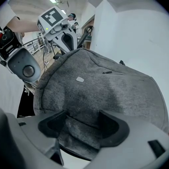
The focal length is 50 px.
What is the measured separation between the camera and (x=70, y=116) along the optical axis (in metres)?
0.100

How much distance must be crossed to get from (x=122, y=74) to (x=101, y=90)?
0.116m

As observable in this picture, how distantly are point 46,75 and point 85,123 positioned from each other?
0.498 ft

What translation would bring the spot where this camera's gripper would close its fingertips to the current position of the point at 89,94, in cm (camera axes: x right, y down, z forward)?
(2.8, -3.0, 1.7)

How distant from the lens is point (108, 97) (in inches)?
4.66

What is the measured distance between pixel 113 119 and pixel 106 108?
5.8 cm

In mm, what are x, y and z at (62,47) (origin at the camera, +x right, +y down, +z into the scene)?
(-82, -142, 152)

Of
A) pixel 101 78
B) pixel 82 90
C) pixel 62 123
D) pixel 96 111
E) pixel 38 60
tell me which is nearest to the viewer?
pixel 62 123

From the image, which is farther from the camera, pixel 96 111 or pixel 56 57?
pixel 56 57

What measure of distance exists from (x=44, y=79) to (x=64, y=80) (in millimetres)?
58

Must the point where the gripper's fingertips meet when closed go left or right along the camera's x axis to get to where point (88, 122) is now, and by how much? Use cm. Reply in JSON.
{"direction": "right", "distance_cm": 2.5}

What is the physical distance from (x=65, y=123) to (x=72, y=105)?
5.2cm

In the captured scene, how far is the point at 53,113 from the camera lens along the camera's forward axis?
0.194 ft

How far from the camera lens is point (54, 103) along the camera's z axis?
0.105 meters

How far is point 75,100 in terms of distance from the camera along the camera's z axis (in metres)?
0.113

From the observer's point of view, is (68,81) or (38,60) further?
(38,60)

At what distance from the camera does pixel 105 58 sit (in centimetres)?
20.6

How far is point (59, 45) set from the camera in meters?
0.144

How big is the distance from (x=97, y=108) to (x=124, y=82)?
11.8cm

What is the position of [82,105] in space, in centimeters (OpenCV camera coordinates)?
(-0.4, 4.7, 10.7)

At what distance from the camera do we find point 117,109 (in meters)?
0.102

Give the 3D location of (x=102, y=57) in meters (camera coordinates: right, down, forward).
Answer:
(0.082, -0.122, 0.204)

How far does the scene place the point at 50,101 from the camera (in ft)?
0.337

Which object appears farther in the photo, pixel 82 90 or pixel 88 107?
pixel 82 90

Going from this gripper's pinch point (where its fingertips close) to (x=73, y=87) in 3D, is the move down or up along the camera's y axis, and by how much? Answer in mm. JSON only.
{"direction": "up", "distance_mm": 46}

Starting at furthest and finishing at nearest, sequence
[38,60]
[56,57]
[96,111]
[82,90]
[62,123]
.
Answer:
[38,60] → [56,57] → [82,90] → [96,111] → [62,123]

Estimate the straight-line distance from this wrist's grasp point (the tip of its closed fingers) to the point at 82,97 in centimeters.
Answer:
2.7
